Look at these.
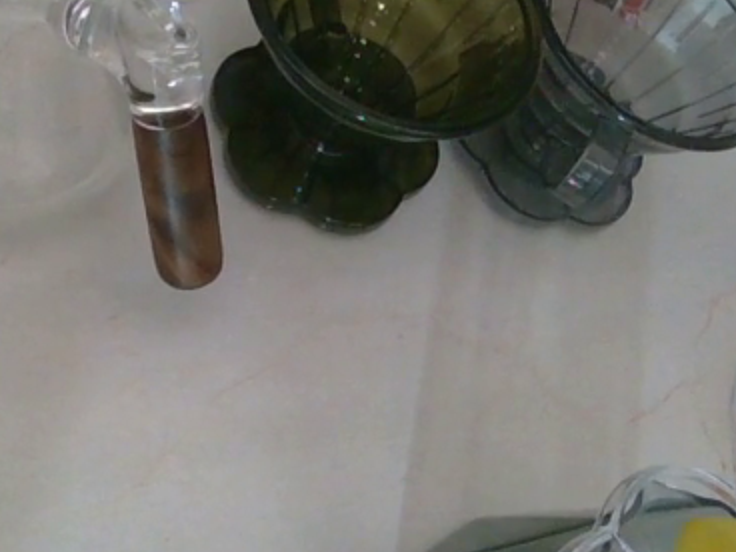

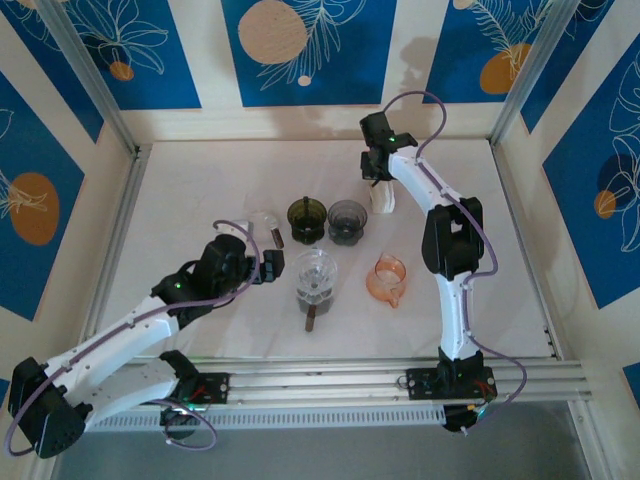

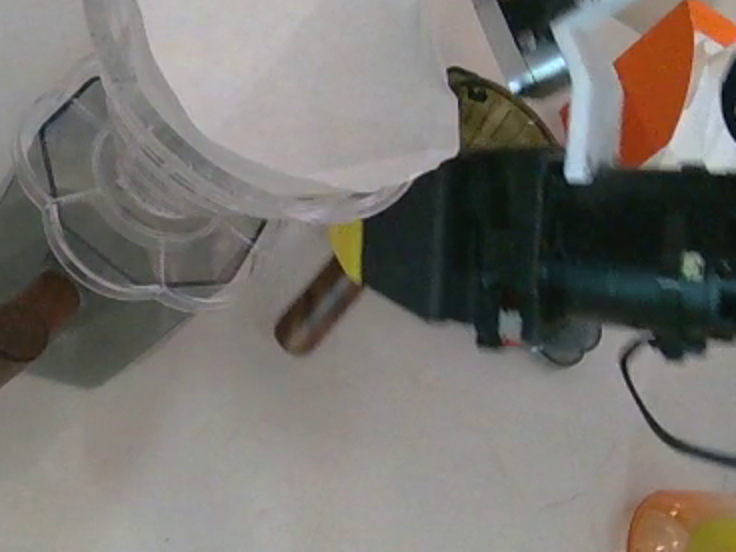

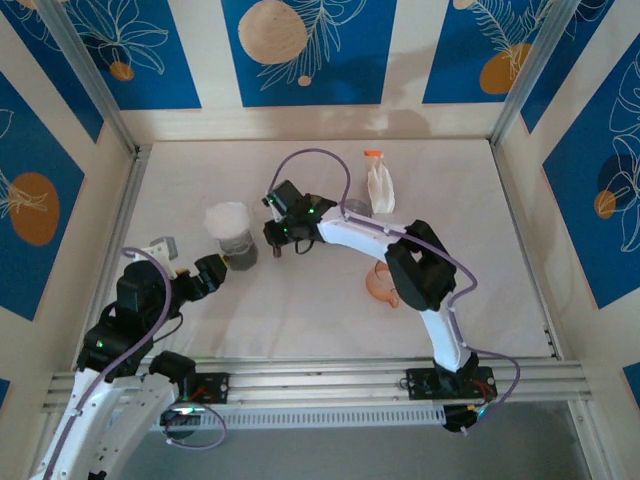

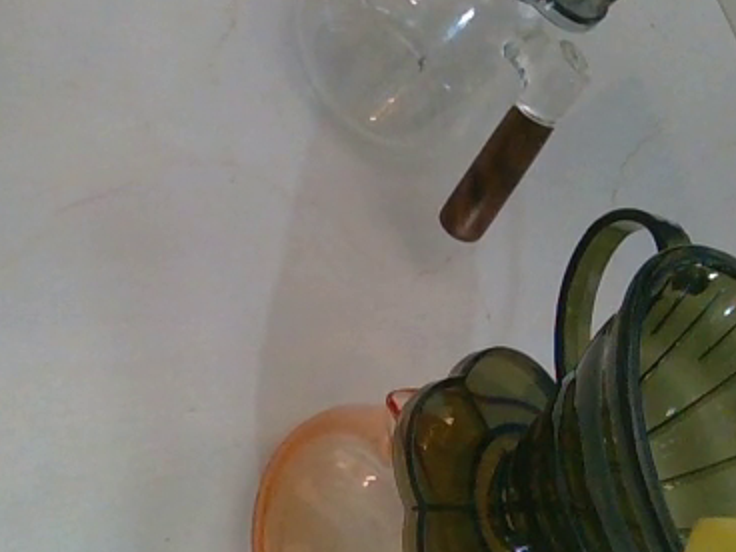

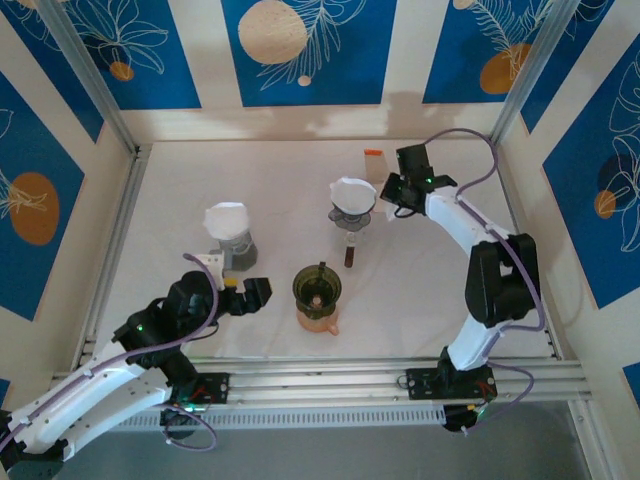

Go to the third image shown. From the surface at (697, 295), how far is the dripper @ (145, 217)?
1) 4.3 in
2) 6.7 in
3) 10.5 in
2
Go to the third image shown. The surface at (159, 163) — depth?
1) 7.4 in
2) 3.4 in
1
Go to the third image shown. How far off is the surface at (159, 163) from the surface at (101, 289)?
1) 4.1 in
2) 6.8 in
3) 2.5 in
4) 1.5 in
3
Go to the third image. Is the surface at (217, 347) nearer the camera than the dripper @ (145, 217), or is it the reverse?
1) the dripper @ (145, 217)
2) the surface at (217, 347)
1
